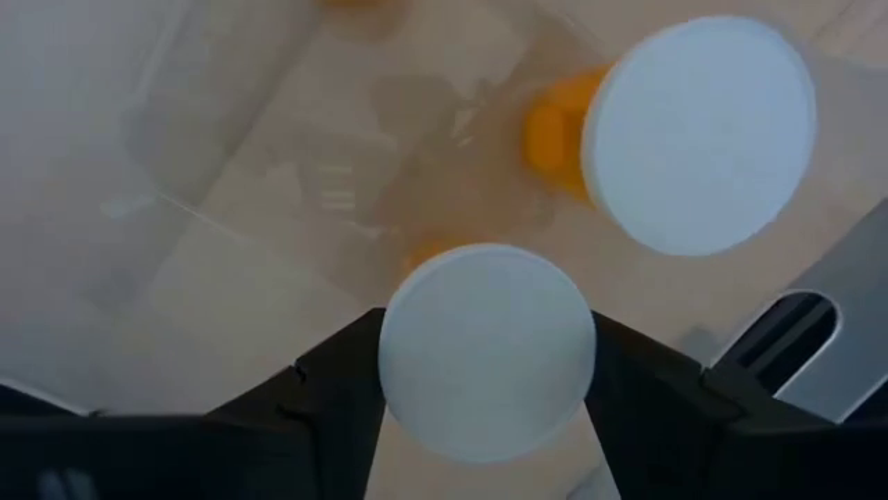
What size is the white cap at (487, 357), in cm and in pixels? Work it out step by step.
Actual span ≈ 4.4 cm
Opposite edges: (487, 245), (487, 461)
Span in the image = 461 - 245 = 216 px
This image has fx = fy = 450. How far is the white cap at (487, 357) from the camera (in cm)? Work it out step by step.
Distance = focal length * actual span / span in the image = 450 * 4.4 / 216 = 9.2 cm
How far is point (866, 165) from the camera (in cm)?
16.8
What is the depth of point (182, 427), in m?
0.035
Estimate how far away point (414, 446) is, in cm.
18.9
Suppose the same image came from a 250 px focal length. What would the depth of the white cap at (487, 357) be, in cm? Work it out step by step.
Distance = focal length * actual span / span in the image = 250 * 4.4 / 216 = 5.1 cm
